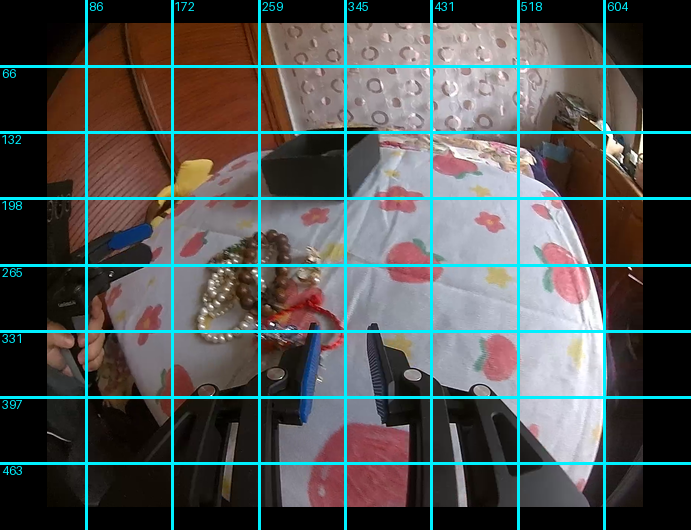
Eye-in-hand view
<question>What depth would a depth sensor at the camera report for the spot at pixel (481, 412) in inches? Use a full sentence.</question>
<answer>In this image, the depth of the spot at pixel (481, 412) is roughly 2.0 in.</answer>
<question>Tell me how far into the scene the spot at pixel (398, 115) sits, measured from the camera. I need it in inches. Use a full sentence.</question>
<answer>Relative to the camera, the spot at pixel (398, 115) sits at a depth of 63.6 in.</answer>
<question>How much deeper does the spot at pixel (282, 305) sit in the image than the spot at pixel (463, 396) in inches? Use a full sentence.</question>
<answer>Measured from the camera, the spot at pixel (282, 305) sits behind the spot at pixel (463, 396) by 4.3 in.</answer>
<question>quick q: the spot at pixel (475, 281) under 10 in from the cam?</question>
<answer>yes</answer>
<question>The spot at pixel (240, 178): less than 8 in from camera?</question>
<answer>no</answer>
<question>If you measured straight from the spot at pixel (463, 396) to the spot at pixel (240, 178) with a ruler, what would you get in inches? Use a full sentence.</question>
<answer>The real-world distance between the spot at pixel (463, 396) and the spot at pixel (240, 178) is approximately 17.9 in.</answer>
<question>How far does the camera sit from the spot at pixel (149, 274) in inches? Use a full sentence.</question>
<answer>From where the picture was taken, the spot at pixel (149, 274) is about 9.7 in away.</answer>
